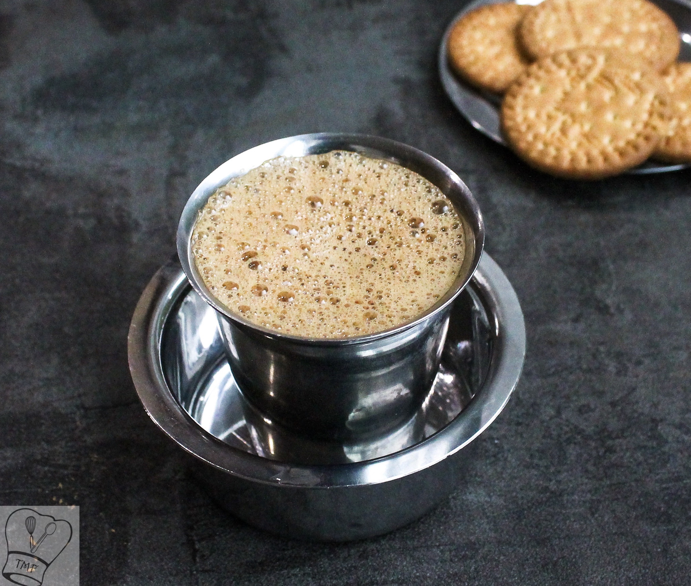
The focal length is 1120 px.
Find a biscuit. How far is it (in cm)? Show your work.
Location: (585, 114)
Edge pixels: (502, 119), (667, 107)
Size in pixels = √((667 - 502)² + (119 - 107)²) = 165 px
True size ≈ 5.9 cm
Distance = focal length · true size / size in pixels = 1120 · 5.9 / 165 = 40.0 cm
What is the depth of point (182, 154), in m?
0.42
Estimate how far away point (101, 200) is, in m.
0.40
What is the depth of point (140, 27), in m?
0.48
